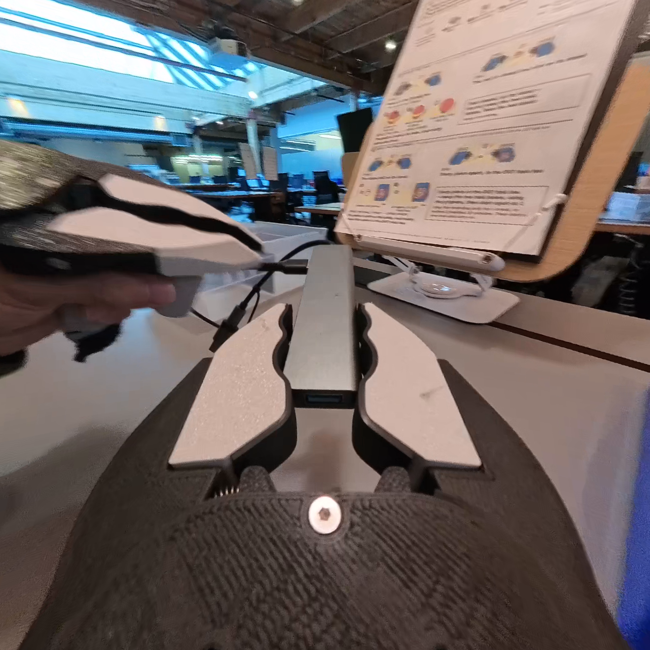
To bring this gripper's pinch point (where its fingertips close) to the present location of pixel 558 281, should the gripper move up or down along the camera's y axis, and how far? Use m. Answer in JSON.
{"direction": "up", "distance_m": 0.261}

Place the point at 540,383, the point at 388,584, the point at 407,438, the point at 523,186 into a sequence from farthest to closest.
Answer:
the point at 523,186
the point at 540,383
the point at 407,438
the point at 388,584

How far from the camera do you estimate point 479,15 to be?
1.263 feet

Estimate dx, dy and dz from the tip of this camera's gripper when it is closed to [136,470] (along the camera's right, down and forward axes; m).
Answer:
(-0.042, 0.040, -0.084)

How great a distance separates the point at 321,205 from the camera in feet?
7.91

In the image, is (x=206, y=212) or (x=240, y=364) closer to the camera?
(x=240, y=364)

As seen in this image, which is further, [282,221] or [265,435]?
[282,221]

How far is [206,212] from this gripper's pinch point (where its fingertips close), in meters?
0.09

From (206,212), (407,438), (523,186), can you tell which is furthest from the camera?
(523,186)

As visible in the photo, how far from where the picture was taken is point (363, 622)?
0.127 ft

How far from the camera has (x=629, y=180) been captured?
1.34 metres

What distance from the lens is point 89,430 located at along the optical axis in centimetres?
23.0

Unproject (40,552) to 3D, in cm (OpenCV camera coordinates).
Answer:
(-16.2, 12.9, 15.5)

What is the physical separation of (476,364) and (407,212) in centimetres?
23.3

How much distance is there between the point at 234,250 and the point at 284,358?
0.08 meters

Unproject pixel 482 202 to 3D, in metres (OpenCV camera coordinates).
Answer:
(0.196, -0.152, 0.340)

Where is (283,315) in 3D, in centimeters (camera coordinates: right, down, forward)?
(-1.8, -0.4, 11.6)

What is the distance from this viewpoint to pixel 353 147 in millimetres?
1898

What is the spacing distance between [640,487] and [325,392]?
0.786ft

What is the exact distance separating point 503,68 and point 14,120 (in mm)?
8105

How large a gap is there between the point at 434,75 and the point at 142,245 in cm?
50.3

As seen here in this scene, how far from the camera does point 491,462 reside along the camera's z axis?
0.06m

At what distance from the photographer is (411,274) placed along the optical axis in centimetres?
55.1

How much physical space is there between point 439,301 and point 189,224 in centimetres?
40.7

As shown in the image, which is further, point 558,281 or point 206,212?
point 558,281

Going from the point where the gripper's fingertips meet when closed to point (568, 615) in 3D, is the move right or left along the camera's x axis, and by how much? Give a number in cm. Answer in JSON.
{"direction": "right", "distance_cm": 3.5}

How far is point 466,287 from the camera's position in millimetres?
500
